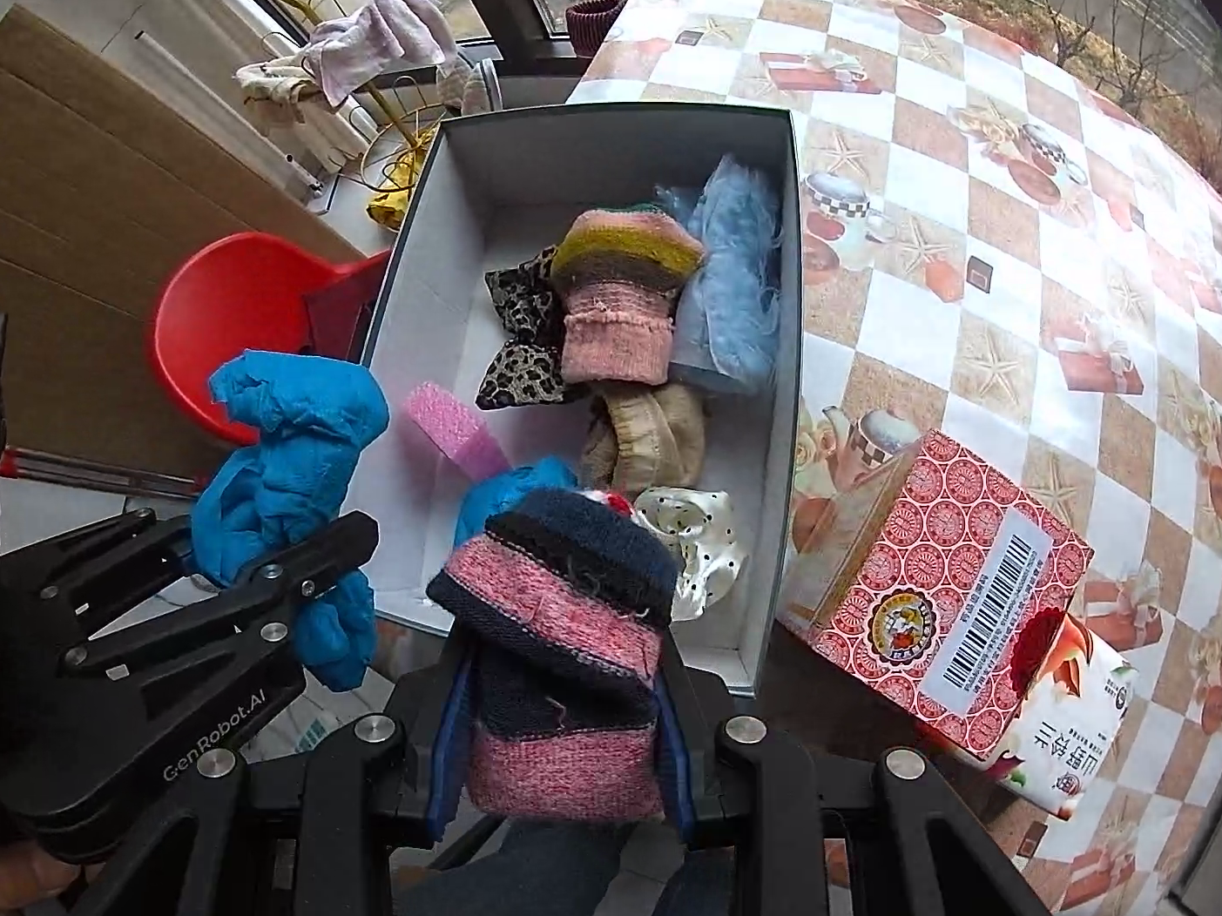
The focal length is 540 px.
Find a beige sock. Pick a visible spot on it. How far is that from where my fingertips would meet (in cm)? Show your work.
Where the fingertips would meet: at (562, 636), depth ≈ 12.9 cm
Beige sock: at (644, 434), depth ≈ 26.0 cm
Ahead = object depth - fingertip depth = 26.0 - 12.9 = 13.1 cm
Right of the fingertips ≈ 4.2 cm
Down from the fingertips ≈ -6.3 cm
Straight-line distance = √(ahead² + right² + down²) = √(13.1² + 4.2² + (-6.3)²) = 15.1 cm
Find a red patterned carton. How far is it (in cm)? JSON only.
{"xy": [945, 591], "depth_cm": 12.2}
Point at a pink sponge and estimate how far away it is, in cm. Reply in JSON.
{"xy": [448, 426], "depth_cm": 26.0}
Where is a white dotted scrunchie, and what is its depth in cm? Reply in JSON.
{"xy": [697, 548], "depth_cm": 23.5}
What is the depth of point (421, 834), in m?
0.064
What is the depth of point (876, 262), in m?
0.276
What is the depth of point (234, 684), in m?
0.094
